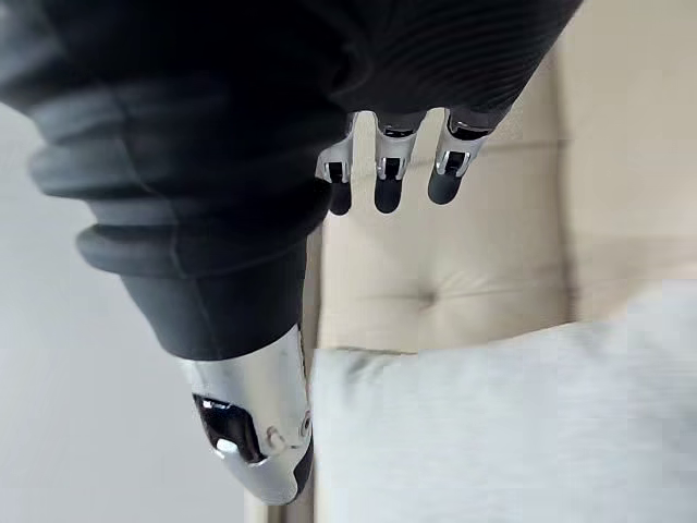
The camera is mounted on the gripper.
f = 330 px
Between the point at x=278, y=177 and the point at x=454, y=125, the object deeper in the scene is the point at x=454, y=125.
The point at x=247, y=349 is at a depth of 66 millimetres.
Of the point at x=509, y=463 and the point at x=273, y=265, the more remote from the camera is the point at x=509, y=463.
The point at x=224, y=330 lies at roughly 63 millimetres from the camera.
By my estimate, the point at x=449, y=368 is 285 millimetres from the camera.
